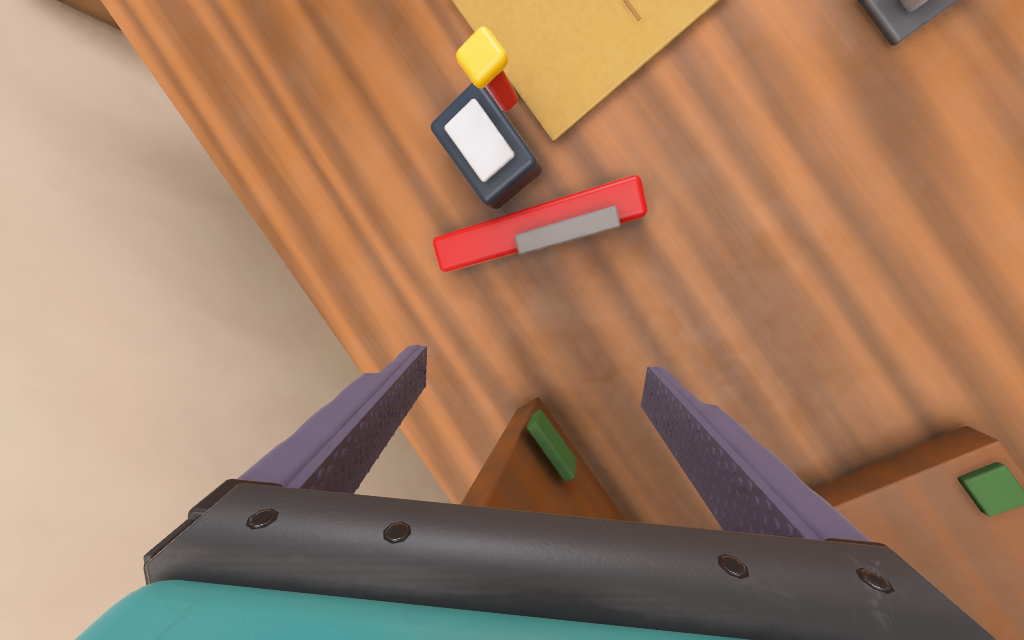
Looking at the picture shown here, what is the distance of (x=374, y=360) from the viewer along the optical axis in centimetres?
42.6

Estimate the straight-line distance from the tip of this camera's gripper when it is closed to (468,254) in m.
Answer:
0.184

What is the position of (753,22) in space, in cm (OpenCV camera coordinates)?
(19.1, -23.5, 29.3)

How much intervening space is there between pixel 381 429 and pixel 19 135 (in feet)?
3.843

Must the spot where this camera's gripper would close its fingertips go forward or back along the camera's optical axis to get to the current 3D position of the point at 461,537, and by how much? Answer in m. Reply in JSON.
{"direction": "back", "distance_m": 0.140}

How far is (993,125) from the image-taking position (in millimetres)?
268

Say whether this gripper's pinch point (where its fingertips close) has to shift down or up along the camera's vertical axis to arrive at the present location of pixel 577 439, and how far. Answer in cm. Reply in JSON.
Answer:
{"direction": "down", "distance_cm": 9.2}

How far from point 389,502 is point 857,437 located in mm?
412

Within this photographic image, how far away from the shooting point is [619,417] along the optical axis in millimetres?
367

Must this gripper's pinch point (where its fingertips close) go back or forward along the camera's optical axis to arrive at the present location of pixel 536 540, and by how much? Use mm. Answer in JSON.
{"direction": "back", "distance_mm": 140}

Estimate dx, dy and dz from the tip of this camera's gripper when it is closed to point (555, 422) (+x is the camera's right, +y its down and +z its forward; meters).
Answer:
(0.032, 0.074, 0.174)

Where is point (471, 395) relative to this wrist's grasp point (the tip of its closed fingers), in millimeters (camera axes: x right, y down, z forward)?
(-57, 51, 198)

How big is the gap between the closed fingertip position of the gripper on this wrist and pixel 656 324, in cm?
18.8

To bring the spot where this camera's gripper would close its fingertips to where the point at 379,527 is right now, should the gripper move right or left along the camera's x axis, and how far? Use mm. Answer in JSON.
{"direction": "left", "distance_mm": 36}

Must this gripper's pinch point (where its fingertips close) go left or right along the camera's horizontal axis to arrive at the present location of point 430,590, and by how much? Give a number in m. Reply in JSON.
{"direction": "left", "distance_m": 0.025}

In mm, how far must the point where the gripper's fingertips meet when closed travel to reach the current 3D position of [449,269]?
192

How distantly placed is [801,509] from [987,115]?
1.233 ft

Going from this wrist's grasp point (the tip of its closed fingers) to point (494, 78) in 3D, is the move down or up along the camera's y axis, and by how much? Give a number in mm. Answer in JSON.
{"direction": "up", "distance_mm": 188}

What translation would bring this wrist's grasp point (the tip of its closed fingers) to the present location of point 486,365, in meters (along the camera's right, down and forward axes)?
(-0.040, 0.017, 0.188)

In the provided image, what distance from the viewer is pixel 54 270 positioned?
0.653 m
